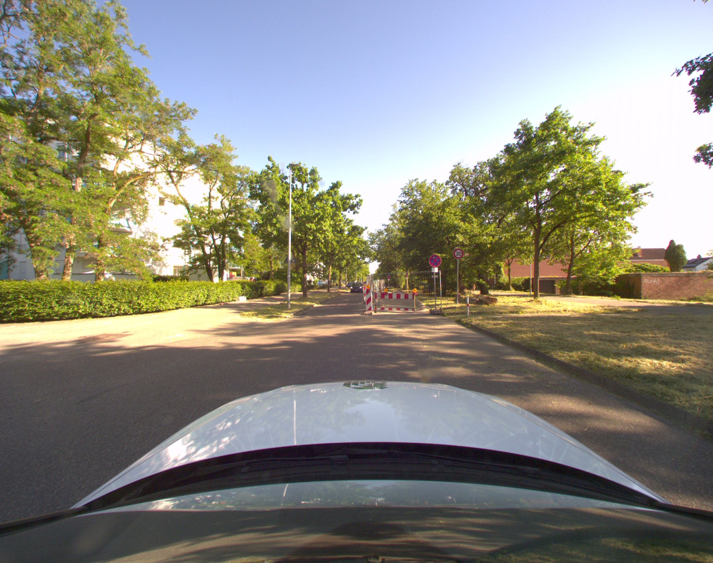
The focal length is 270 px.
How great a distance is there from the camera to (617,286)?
78.5ft

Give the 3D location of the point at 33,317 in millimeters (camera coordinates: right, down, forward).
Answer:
(-12602, 1418, 10260)

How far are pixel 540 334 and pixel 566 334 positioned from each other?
0.58 meters

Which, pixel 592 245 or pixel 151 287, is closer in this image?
pixel 151 287

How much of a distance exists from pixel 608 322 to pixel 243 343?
36.9ft

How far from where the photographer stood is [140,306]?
1240 centimetres

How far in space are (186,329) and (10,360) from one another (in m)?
3.94

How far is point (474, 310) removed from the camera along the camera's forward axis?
12642 millimetres

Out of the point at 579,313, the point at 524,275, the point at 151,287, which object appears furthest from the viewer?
the point at 524,275

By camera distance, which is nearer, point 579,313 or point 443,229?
point 579,313

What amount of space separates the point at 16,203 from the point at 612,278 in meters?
37.8

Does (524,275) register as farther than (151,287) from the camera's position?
Yes

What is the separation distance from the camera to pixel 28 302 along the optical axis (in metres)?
10.1

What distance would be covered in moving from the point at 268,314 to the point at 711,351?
13676mm

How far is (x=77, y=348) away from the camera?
6.91 m

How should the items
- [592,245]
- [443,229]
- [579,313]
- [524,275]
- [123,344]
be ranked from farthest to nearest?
[524,275]
[592,245]
[443,229]
[579,313]
[123,344]

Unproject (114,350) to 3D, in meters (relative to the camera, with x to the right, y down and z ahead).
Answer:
(-6.33, 1.78, 6.84)

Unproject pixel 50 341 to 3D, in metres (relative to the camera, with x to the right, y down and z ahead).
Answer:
(-8.81, 1.74, 7.56)

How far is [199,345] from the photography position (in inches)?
281

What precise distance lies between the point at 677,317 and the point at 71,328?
21.6m

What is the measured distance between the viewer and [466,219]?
2161 cm

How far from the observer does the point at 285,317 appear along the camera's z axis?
1286cm

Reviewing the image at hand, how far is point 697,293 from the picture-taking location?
2145 centimetres
